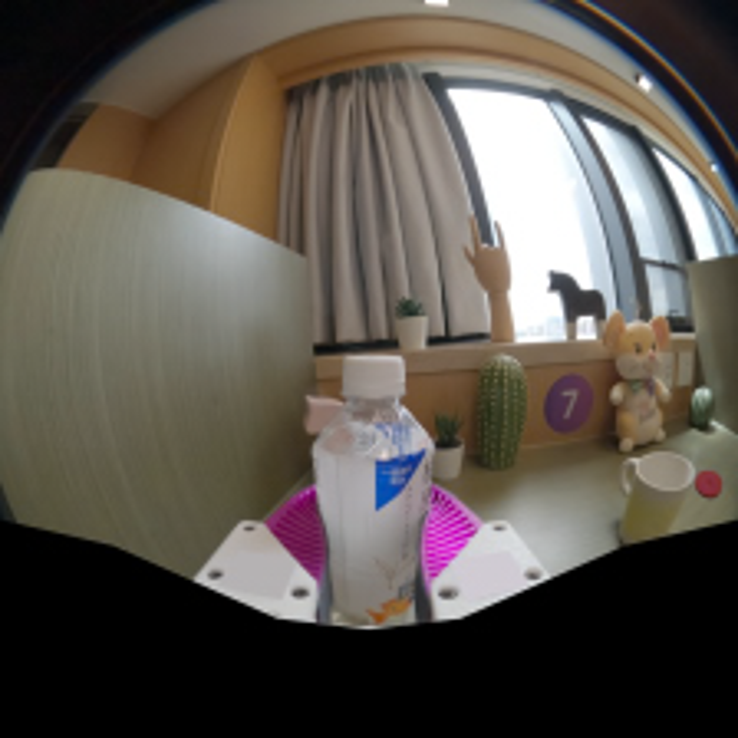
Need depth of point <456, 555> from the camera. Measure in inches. around 3.1 inches
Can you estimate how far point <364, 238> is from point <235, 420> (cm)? around 65.0 centimeters
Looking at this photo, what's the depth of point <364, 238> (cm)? around 77.7 centimeters
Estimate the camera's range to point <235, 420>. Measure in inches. around 12.5 inches
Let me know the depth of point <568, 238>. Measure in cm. around 92.8 centimeters
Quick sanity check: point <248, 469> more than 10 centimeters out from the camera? yes
